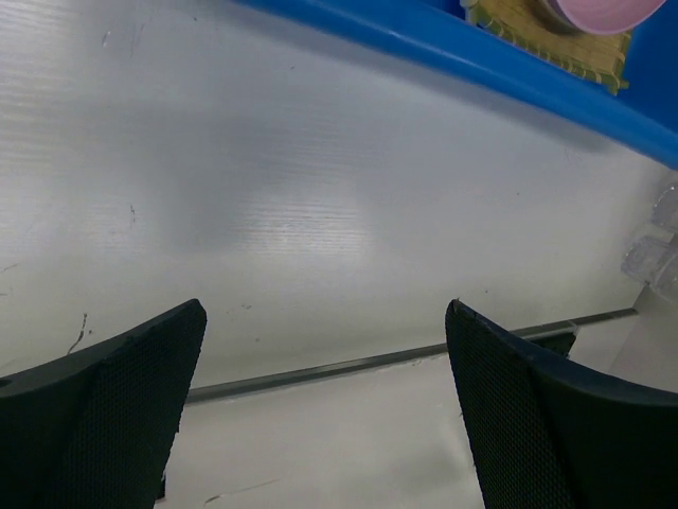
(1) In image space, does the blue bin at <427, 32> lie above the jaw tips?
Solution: Yes.
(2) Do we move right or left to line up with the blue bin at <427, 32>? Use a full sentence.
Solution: To center on the blue bin at <427, 32>, the arm must translate right.
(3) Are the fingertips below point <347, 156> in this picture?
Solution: Yes.
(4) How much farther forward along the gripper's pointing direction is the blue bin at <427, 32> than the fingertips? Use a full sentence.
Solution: The blue bin at <427, 32> lies ahead of the gripper tips, along the gripper axis, by 0.080 m.
